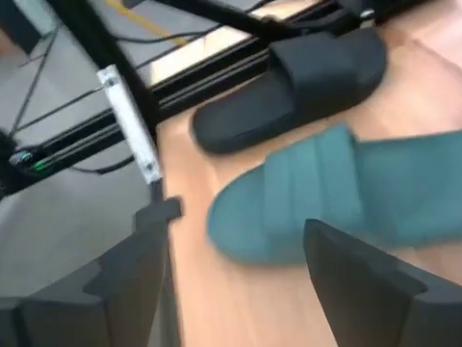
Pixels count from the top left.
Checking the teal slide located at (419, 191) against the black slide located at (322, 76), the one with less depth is the teal slide.
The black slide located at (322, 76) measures 0.098 m across.
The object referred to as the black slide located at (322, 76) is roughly 0.233 m long.
